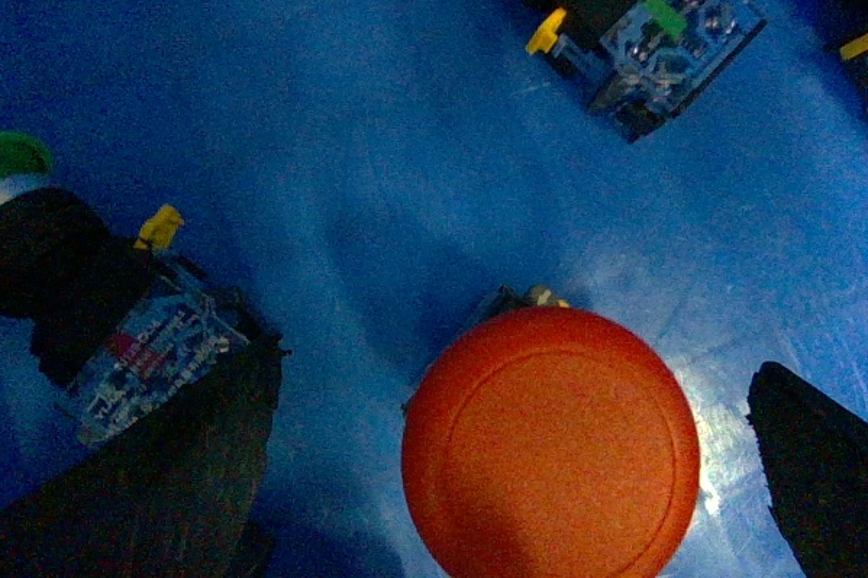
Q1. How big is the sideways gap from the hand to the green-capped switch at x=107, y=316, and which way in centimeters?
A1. 8.1 cm left

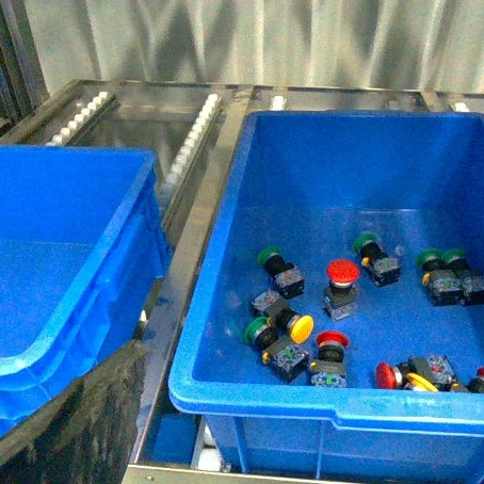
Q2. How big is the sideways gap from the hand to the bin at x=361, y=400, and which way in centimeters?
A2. 4.8 cm right

